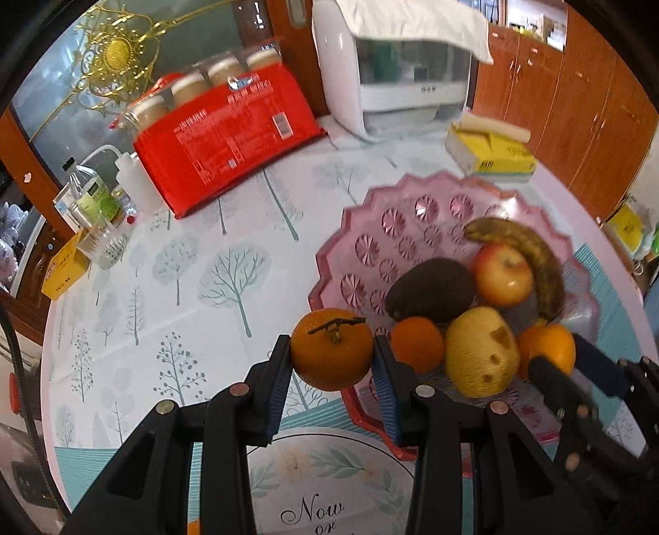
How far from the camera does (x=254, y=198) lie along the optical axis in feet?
1.15

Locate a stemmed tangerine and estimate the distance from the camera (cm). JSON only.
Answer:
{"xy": [332, 349], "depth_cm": 10.0}

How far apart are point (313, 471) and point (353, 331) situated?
6.35 inches

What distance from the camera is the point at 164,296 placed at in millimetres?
284

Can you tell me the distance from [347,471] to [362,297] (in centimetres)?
15.5

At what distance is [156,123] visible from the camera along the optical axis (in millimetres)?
243

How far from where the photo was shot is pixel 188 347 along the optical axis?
0.807 ft

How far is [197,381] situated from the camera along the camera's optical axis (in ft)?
0.74

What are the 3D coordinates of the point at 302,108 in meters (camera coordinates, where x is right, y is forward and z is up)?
(-0.042, 0.351, 0.283)

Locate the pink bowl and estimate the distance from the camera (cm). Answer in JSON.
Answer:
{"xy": [363, 231], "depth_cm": 22.5}

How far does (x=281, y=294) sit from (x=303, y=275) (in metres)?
0.03

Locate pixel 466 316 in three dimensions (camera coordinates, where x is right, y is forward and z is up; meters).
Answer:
(0.106, 0.172, -0.028)

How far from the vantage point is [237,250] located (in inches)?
11.97

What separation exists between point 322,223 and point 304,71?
0.35 m

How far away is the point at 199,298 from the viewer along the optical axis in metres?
0.28

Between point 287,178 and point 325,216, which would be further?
point 287,178

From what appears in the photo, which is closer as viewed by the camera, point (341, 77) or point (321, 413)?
point (321, 413)

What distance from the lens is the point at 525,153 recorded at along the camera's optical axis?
0.912 feet

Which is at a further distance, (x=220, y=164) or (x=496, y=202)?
(x=220, y=164)
